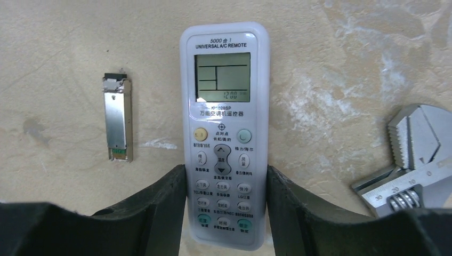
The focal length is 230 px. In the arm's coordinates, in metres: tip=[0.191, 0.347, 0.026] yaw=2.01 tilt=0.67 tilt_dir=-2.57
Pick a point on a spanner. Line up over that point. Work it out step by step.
Spanner: pixel (411, 184)
Spot straight below the gripper: (227, 172)
Error right in the picture ≈ 0.107 m
Error up in the picture ≈ -0.002 m
Picture right, in the arm's axes = (cos(yaw), sin(yaw)) = (cos(2.01), sin(2.01)) = (-0.425, 0.905)
Picture up, in the arm's axes = (-sin(yaw), cos(yaw)) = (-0.905, -0.425)
Move = error right · picture right + error up · picture up = 0.107 · (-0.425, 0.905) + (-0.002) · (-0.905, -0.425) = (-0.044, 0.098) m
Target = tip + move = (0.191, 0.347) + (-0.044, 0.098) = (0.147, 0.445) m
Distance to move = √((-0.044)² + 0.098²) = 0.107 m
Lined up already (within 0.02 m)? 0.107 ≥ 0.02, so no
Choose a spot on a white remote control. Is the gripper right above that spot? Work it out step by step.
White remote control: pixel (225, 49)
Spot straight below the gripper: (227, 172)
Error right in the picture ≈ 0.001 m
Error up in the picture ≈ 0.071 m
Picture right, in the arm's axes = (cos(yaw), sin(yaw)) = (cos(2.01), sin(2.01)) = (-0.425, 0.905)
Picture up, in the arm's axes = (-sin(yaw), cos(yaw)) = (-0.905, -0.425)
Move = error right · picture right + error up · picture up = 0.001 · (-0.425, 0.905) + 0.071 · (-0.905, -0.425) = (-0.065, -0.029) m
Target = tip + move = (0.191, 0.347) + (-0.065, -0.029) = (0.126, 0.318) m
Distance to move = √((-0.065)² + (-0.029)²) = 0.071 m
Lined up (within 0.02 m)? 0.071 ≥ 0.02, so no
